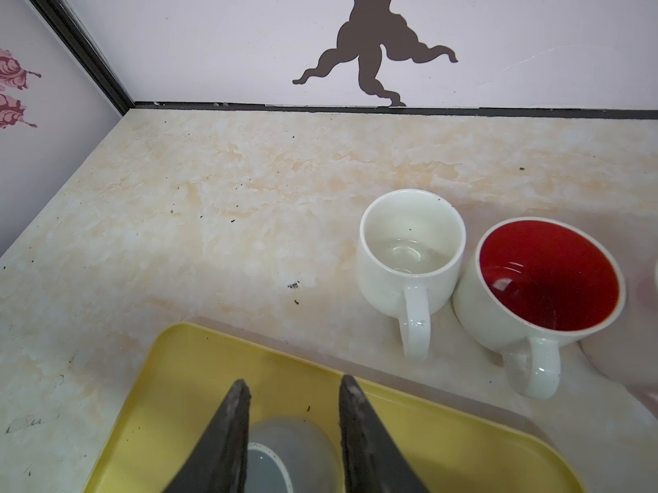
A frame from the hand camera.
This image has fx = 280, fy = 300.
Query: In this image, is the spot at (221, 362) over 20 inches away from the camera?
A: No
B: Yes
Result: A
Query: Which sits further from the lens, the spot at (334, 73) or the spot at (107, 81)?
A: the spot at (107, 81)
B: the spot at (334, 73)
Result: A
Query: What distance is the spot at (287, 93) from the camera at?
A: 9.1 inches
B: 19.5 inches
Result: B
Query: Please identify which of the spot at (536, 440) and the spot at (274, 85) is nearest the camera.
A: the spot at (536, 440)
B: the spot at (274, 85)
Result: A
